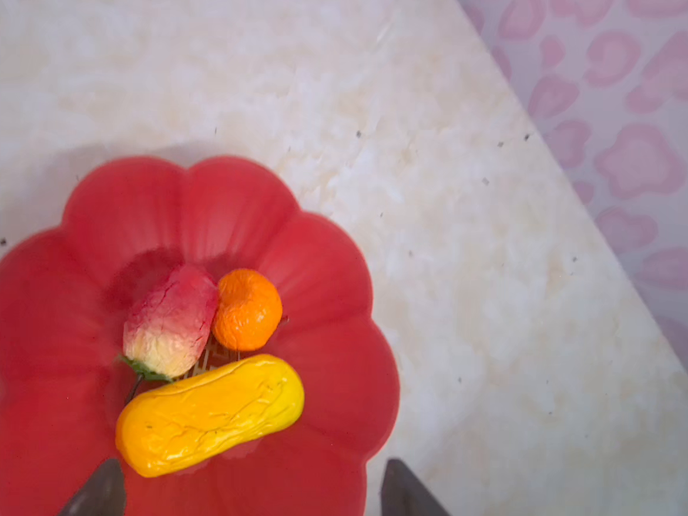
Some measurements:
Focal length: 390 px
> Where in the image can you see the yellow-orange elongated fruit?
column 210, row 415
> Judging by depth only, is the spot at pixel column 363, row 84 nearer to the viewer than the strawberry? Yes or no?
no
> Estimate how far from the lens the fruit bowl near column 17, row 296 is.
0.179 m
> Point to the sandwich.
I don't see the sandwich anywhere in the frame.
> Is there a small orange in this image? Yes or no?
yes
